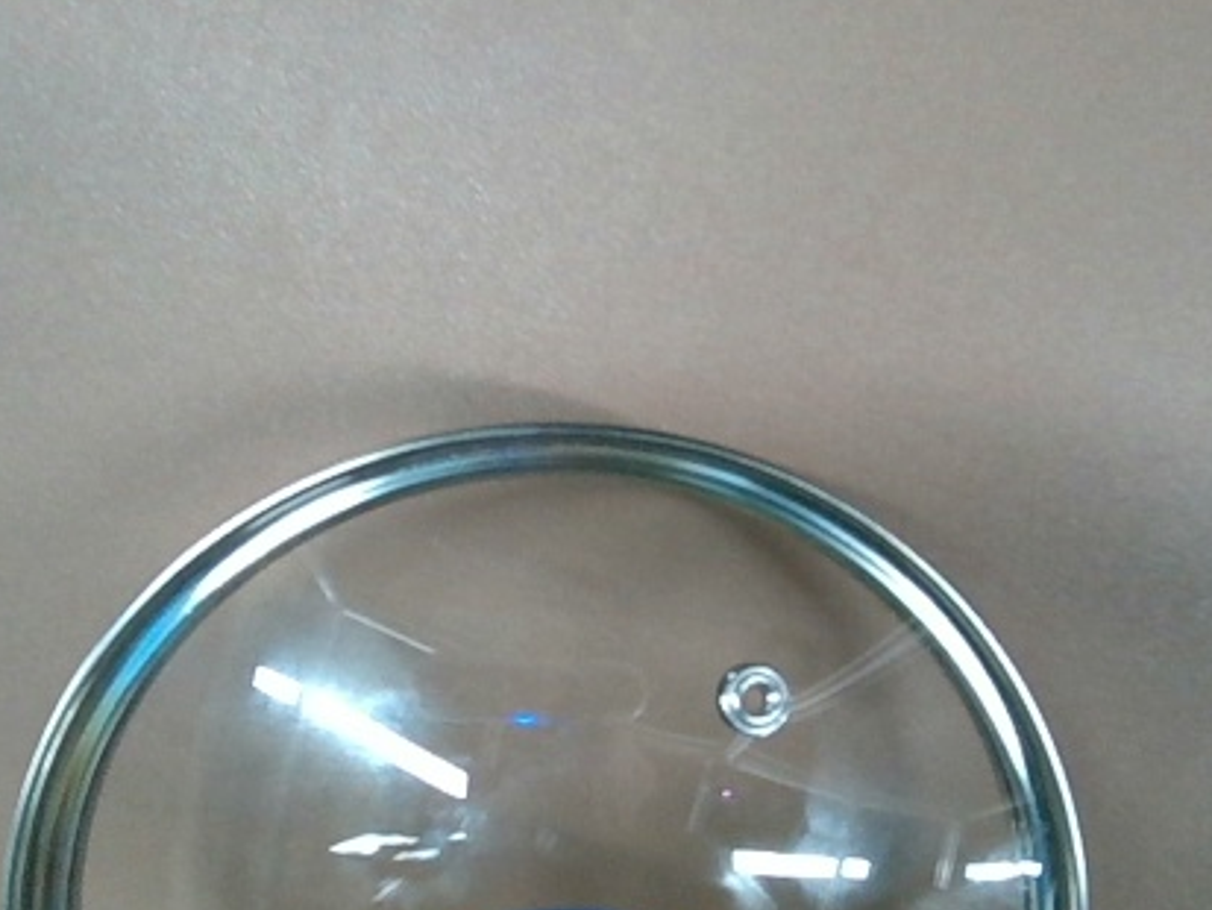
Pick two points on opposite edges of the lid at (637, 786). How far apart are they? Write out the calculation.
Physical size ≈ 16.9 cm
Endpoints: (29, 777), (1065, 793)
Size in the image = √((1065 − 29)² + (793 − 777)²) = 1036 px
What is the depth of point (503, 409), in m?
0.202
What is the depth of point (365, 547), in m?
0.201
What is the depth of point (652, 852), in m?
0.214
